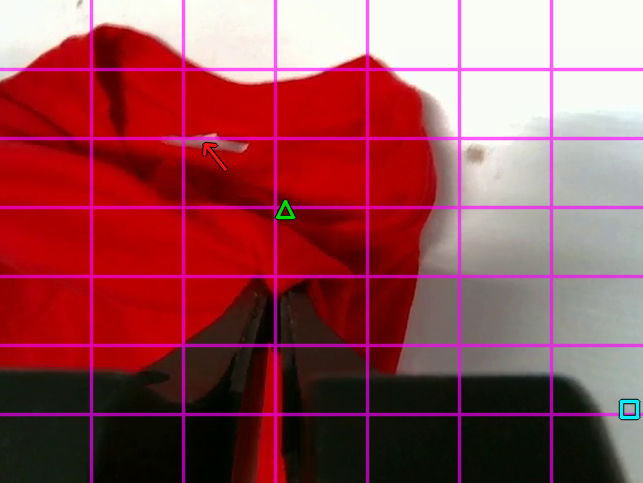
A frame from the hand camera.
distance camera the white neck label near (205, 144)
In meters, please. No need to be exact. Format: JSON {"result_m": 0.22}
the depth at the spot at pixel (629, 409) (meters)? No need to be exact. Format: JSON {"result_m": 0.17}
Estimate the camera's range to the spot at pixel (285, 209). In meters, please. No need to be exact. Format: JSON {"result_m": 0.19}
